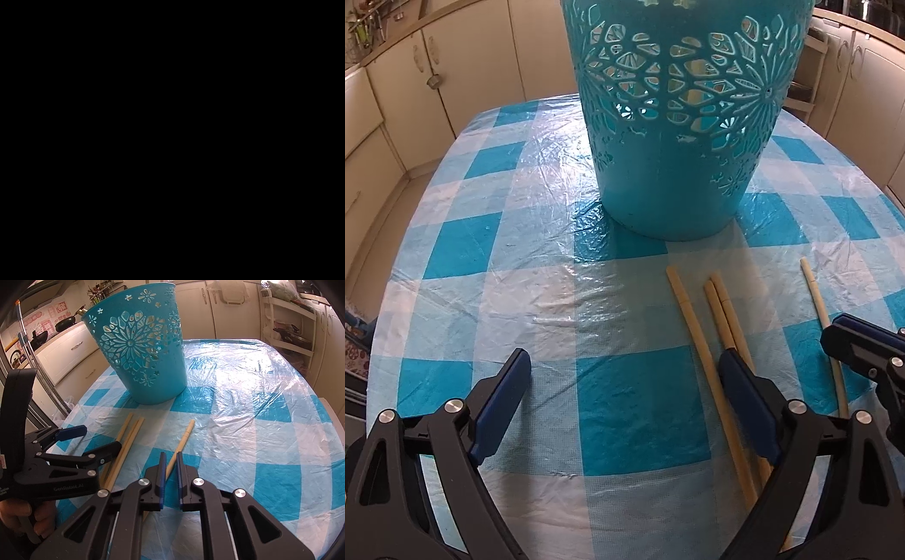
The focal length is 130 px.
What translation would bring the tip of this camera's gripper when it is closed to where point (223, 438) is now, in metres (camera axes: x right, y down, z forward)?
(0.053, -0.022, 0.003)

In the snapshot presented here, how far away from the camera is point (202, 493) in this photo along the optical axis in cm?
7.0

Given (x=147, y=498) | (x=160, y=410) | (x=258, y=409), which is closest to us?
(x=147, y=498)

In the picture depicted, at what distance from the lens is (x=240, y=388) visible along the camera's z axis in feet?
0.571

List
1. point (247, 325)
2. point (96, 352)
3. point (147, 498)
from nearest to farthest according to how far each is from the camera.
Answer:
point (147, 498) → point (247, 325) → point (96, 352)

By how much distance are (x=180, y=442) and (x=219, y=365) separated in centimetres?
17.4

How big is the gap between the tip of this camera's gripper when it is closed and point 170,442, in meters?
0.024

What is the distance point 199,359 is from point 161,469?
0.803ft

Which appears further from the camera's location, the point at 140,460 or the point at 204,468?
the point at 140,460

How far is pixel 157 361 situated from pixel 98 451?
0.391 feet

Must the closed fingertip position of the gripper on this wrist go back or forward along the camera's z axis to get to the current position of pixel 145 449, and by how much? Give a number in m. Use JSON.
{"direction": "forward", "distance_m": 0.019}

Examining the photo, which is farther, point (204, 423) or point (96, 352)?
point (96, 352)

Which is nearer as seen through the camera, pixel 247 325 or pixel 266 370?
pixel 266 370

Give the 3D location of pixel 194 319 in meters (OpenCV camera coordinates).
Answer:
(0.167, -0.807, 0.770)

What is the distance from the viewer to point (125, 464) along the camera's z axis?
14.0 cm

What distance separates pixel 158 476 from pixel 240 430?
0.327ft

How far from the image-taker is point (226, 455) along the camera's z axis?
120 millimetres

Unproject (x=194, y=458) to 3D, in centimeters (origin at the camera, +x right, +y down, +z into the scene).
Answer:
(2.2, 3.4, 12.7)

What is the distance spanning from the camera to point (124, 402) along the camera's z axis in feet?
0.718

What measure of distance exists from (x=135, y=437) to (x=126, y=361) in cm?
9.4

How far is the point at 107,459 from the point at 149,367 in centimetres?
11.3

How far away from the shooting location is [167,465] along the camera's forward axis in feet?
0.425

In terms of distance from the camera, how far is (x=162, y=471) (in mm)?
94

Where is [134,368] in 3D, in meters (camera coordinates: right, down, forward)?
(-0.046, -0.066, 0.143)

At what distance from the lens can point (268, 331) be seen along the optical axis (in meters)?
0.497

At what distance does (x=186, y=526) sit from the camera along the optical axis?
0.281 feet

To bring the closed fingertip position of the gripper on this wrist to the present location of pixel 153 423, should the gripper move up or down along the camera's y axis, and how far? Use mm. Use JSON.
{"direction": "up", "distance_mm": 38}
